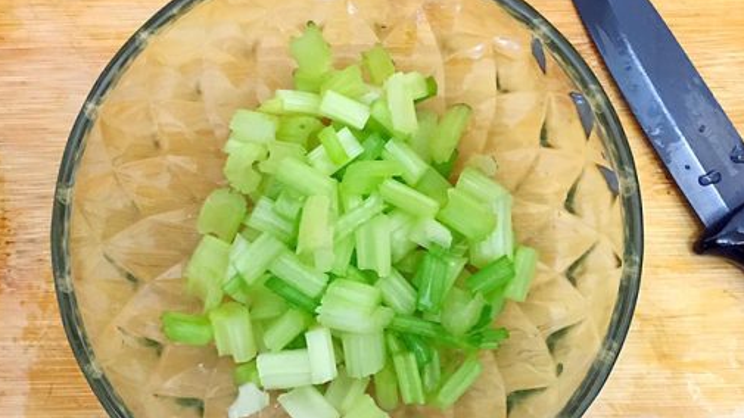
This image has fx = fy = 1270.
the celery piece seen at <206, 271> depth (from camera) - 356 mm
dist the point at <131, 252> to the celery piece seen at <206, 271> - 25 mm
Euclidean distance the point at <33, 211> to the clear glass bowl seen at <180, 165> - 57 mm
